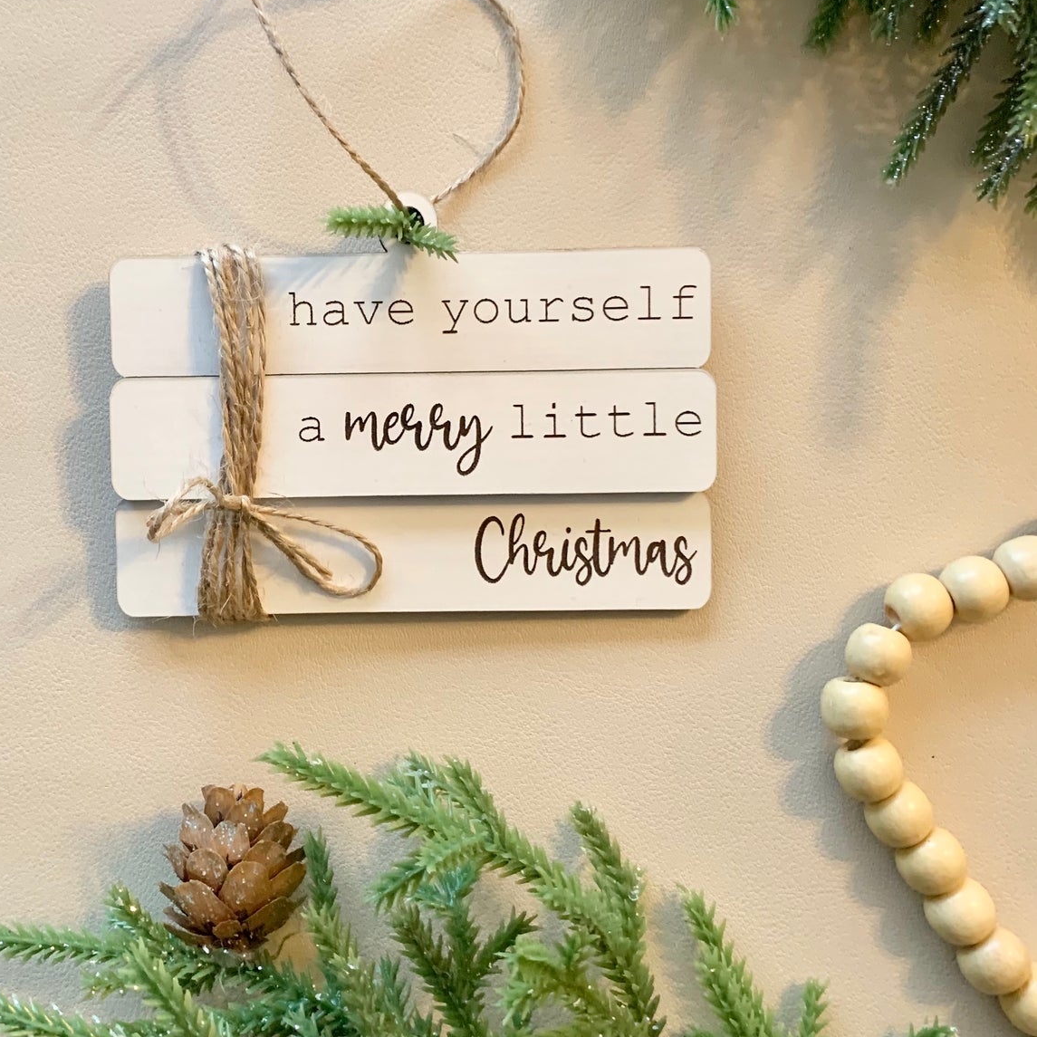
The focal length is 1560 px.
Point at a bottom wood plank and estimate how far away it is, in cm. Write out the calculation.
Location: (451, 560)
Edge pixels: (121, 570), (707, 549)
Span in pixels = sqrt((707 - 121)^2 + (570 - 549)^2) = 586 px
Physical span ≈ 9.8 cm
Depth = focal length * physical span / span in pixels = 1560 * 9.8 / 586 = 26.1 cm
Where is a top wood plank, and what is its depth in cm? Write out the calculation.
Location: (430, 312)
Edge pixels: (110, 322), (707, 306)
Span in pixels = sqrt((707 - 110)^2 + (322 - 306)^2) = 597 px
Physical span ≈ 10.0 cm
Depth = focal length * physical span / span in pixels = 1560 * 10.0 / 597 = 26.1 cm
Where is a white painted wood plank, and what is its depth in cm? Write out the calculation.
Location: (430, 434)
Edge pixels: (110, 439), (713, 428)
Span in pixels = sqrt((713 - 110)^2 + (439 - 428)^2) = 603 px
Physical span ≈ 10.0 cm
Depth = focal length * physical span / span in pixels = 1560 * 10.0 / 603 = 25.9 cm
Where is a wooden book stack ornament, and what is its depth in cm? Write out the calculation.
Location: (409, 415)
Edge pixels: (110, 399), (713, 425)
Span in pixels = sqrt((713 - 110)^2 + (425 - 399)^2) = 604 px
Physical span ≈ 10.1 cm
Depth = focal length * physical span / span in pixels = 1560 * 10.1 / 604 = 26.1 cm
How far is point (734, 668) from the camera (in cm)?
26.3
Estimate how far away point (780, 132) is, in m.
0.265
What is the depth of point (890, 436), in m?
0.264
